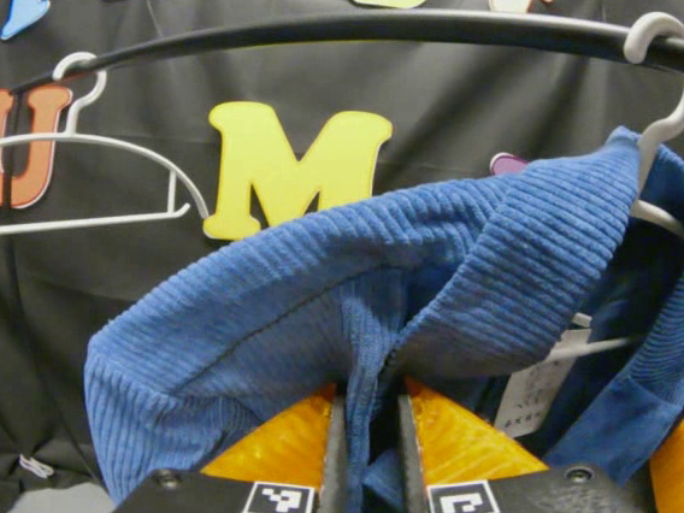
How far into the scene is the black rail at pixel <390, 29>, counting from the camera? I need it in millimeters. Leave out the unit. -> 131
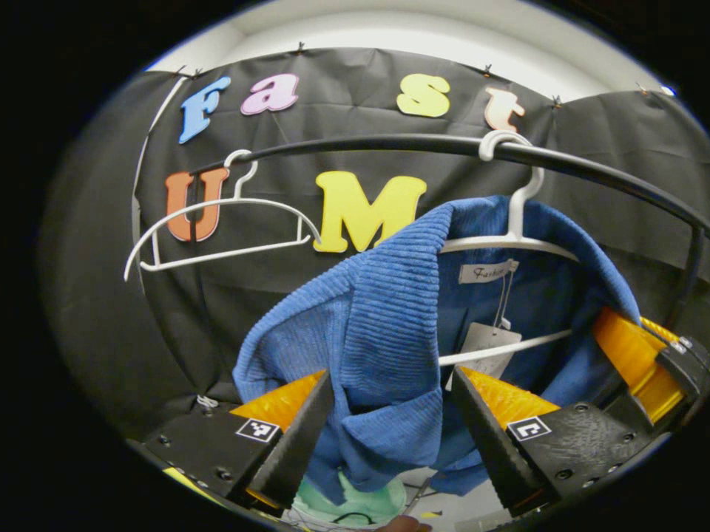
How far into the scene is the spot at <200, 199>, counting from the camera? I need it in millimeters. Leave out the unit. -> 678
